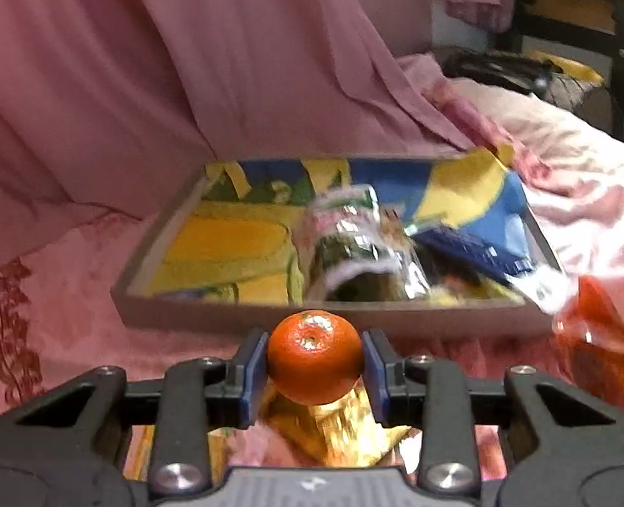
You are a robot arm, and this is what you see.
Query: How much further away from here is the point at (x=271, y=7) than the shallow grey cardboard tray at (x=437, y=324)?
Result: 271 mm
Query: How far does the point at (x=25, y=15) lie from the point of view of this shot?
Result: 409 mm
Query: Is the point at (x=30, y=340) out past 700 mm from the camera?
Result: No
